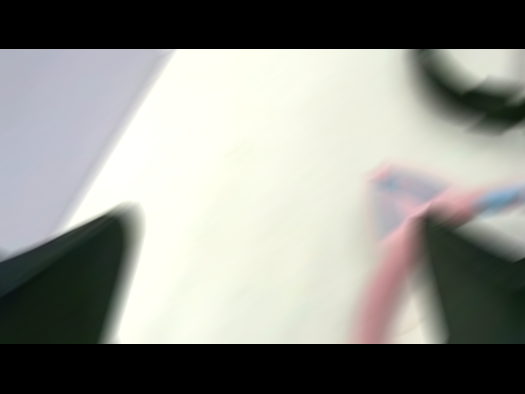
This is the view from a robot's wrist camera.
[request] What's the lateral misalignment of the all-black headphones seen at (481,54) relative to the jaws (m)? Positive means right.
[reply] 0.144
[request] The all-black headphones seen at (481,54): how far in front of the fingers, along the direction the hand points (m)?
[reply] 0.198
